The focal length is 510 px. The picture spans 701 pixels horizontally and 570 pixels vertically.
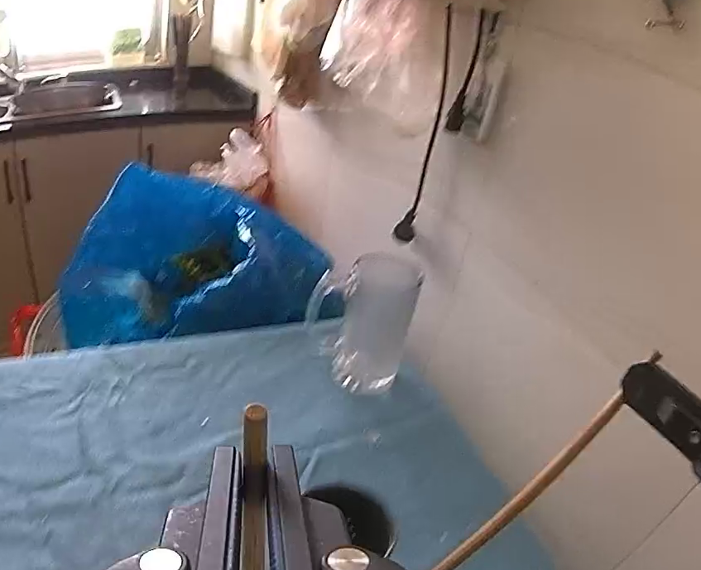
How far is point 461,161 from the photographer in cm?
70.9

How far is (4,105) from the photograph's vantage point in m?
1.282

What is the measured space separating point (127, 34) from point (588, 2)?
170.1cm

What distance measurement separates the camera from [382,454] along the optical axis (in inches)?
21.00

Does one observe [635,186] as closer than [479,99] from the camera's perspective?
Yes

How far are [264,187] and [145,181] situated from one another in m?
0.598

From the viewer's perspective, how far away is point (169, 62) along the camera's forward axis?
170.2 cm

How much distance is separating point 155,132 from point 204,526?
1.428m

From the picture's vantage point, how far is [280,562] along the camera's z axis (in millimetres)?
77

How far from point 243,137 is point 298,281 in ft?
1.878

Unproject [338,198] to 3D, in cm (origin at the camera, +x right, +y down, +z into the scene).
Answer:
(-2.1, -17.9, 104.7)

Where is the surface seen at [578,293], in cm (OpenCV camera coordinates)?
(26.9, 0.5, 55.3)

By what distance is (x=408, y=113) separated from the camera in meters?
0.715

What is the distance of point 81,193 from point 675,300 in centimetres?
142.2

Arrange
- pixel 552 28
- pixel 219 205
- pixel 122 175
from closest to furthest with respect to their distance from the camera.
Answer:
1. pixel 552 28
2. pixel 122 175
3. pixel 219 205

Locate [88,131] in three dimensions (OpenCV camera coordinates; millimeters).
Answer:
(-698, -442, 1225)

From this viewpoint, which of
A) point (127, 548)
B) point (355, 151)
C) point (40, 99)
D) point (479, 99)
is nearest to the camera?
point (127, 548)

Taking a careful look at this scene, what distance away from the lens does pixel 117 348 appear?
581 mm

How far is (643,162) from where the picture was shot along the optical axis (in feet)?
1.489

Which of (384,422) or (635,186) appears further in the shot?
(384,422)

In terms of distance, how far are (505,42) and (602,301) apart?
339 mm

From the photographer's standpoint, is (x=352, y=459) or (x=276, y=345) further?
(x=276, y=345)

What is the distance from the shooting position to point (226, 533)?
8.3cm
